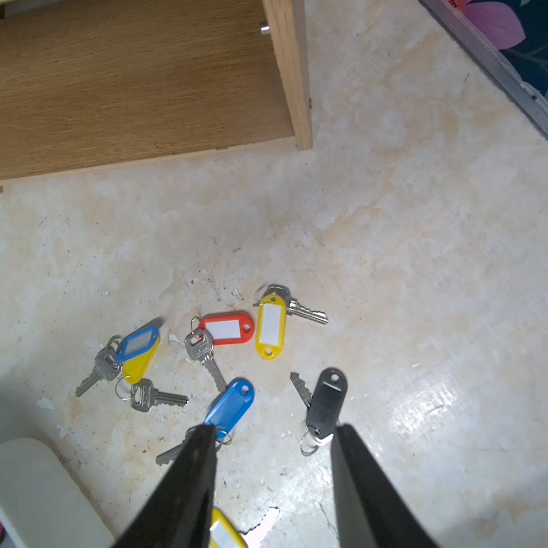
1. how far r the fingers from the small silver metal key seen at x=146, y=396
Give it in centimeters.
20.7 cm.
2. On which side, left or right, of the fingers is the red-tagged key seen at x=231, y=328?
Left.
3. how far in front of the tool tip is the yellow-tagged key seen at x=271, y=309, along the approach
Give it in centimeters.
14.6 cm.
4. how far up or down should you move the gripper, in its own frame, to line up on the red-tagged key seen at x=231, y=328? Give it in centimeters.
Down: 6.6 cm.
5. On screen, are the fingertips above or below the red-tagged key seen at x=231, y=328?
Below.
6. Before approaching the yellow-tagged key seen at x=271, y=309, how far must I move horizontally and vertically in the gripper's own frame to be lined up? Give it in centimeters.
Right: 0.7 cm, down: 5.0 cm.
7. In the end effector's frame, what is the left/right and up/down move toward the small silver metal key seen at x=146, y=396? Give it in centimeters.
Left: 10.1 cm, down: 12.5 cm.
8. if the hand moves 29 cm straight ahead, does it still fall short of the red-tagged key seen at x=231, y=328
No.
